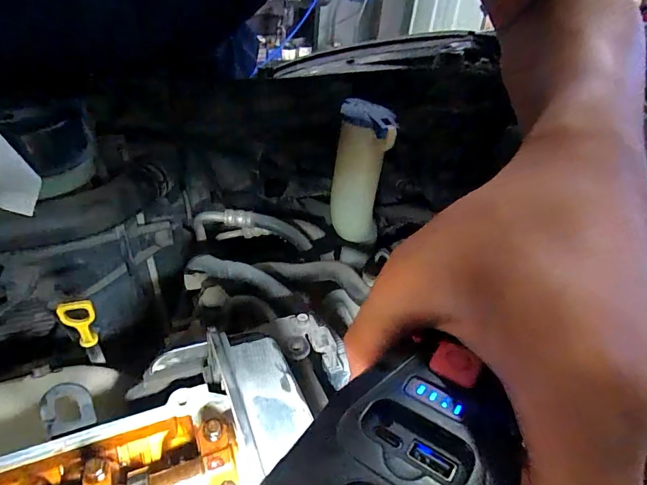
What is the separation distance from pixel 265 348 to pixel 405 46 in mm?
387

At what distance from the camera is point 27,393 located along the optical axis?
358 mm

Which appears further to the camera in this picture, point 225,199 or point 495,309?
point 225,199

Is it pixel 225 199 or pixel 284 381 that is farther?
pixel 225 199

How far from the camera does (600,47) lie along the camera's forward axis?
0.229 m

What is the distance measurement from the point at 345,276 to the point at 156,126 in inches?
11.97

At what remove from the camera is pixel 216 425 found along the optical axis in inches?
10.43

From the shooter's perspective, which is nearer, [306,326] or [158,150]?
[306,326]

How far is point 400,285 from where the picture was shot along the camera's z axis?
0.489 ft

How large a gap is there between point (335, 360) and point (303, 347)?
4.0 centimetres

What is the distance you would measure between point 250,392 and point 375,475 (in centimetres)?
14.9

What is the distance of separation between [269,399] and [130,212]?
0.283 m

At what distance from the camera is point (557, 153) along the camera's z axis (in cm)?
15.6

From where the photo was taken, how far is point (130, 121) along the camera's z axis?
48.4cm

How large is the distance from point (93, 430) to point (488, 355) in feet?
0.908

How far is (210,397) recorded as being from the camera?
302mm

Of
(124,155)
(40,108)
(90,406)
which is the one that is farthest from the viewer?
(124,155)

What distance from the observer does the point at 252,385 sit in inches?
9.69

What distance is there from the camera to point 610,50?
8.90 inches

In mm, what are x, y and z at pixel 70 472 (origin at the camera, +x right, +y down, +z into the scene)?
(-169, 154, 269)

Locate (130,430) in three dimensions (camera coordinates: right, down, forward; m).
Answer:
(-0.136, 0.133, 0.284)

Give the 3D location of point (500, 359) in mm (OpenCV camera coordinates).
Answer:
(51, 34, 115)

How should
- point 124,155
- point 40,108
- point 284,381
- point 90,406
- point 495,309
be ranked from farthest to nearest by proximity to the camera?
point 124,155 → point 40,108 → point 90,406 → point 284,381 → point 495,309
